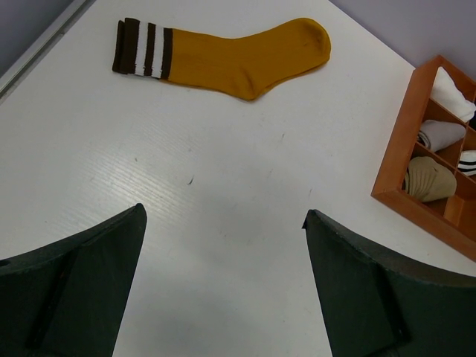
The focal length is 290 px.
(1) What is the current distance between the fingertips and the striped cuff seen at (x=143, y=42)?
Solution: 12.1 inches
(2) How far left/right must the TCP travel to sit in line with the sock seen at (x=242, y=67)?
Solution: 0.4 inches right
(3) Is the sock seen at (x=242, y=67) beyond where the jaws end up after a 5 inches advance along their pointing direction?
Solution: yes
